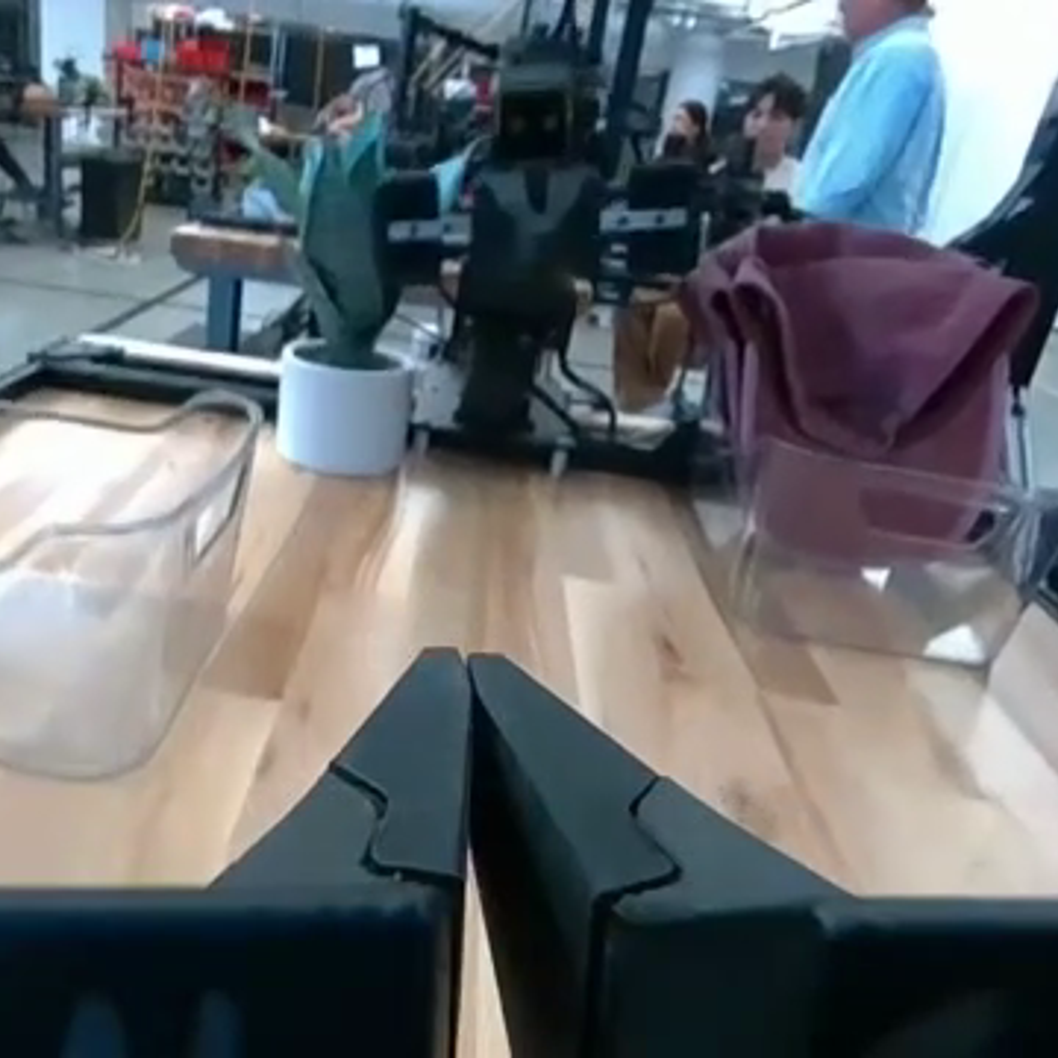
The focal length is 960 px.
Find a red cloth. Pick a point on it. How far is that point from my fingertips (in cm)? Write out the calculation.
Where the fingertips would meet: at (483, 703), depth ≈ 11.0 cm
Red cloth: at (868, 324), depth ≈ 63.4 cm
Forward = object depth − fingertip depth = 63.4 − 11.0 = 52.4 cm
Right of the fingertips ≈ 30.7 cm
Down from the fingertips ≈ -16.1 cm
Straight-line distance = √(forward² + right² + down²) = √(52.4² + 30.7² + (-16.1)²) = 62.8 cm
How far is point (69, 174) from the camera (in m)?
4.16
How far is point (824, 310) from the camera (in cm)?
64.7
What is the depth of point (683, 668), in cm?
43.8
